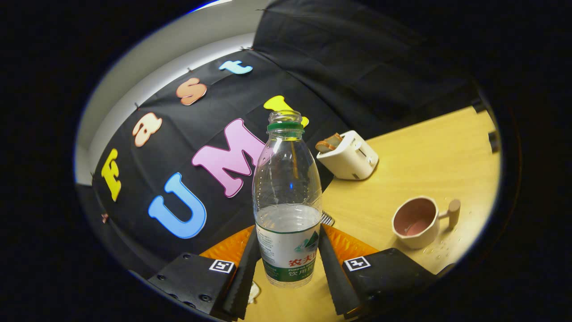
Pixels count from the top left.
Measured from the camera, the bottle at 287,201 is 101 millimeters away.
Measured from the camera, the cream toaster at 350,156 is 456 millimeters away.
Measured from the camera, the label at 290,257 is 98 millimeters away.
